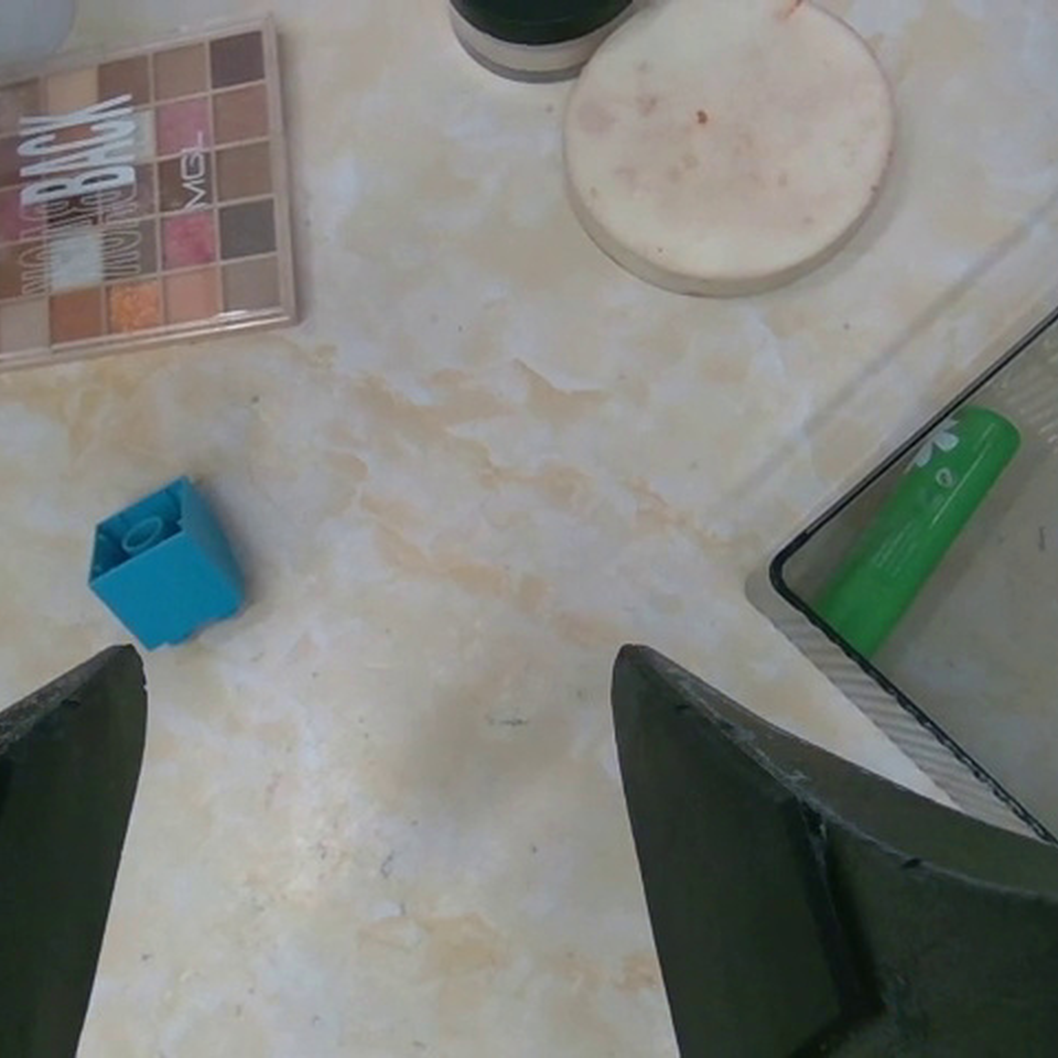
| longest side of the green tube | 6 centimetres |
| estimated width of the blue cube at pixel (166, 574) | 4 centimetres |
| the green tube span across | 2 centimetres |
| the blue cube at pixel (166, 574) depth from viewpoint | 26 centimetres |
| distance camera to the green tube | 23 centimetres |
